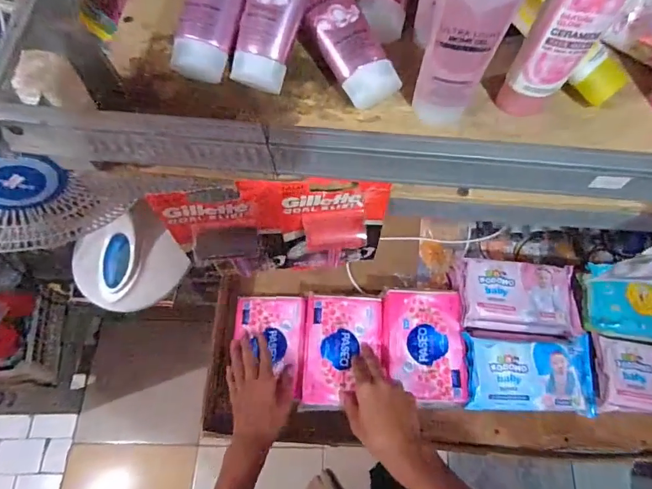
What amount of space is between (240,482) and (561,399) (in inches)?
16.86

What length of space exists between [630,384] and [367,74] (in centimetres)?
55.1

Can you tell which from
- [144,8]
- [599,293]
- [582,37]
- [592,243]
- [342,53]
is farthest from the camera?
[592,243]

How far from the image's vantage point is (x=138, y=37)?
373mm

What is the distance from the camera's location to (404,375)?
1.920ft

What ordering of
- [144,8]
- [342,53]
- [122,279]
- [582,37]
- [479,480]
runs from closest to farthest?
[582,37]
[342,53]
[144,8]
[122,279]
[479,480]

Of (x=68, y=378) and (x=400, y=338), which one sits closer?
(x=400, y=338)

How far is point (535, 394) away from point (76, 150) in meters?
0.595

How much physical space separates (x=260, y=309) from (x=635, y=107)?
0.549 m

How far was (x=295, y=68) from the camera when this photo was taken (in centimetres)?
36.0

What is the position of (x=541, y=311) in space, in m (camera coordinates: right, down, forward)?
(0.314, 0.097, 0.593)

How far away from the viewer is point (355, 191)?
313 mm

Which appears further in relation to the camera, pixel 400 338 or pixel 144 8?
pixel 400 338

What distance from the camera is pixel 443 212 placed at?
0.747 m

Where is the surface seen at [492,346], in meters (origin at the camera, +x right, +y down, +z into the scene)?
(0.236, 0.145, 0.584)

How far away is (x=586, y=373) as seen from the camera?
0.576 m

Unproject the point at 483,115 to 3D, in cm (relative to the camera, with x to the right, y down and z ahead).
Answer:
(13.4, -10.9, 34.9)

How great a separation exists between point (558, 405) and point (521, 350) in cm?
8.3

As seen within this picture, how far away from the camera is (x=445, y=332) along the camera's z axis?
60.0 centimetres

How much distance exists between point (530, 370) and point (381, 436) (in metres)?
0.235

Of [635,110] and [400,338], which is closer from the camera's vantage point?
[635,110]

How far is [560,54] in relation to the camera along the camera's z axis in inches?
11.25

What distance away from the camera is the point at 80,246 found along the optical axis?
0.871 metres
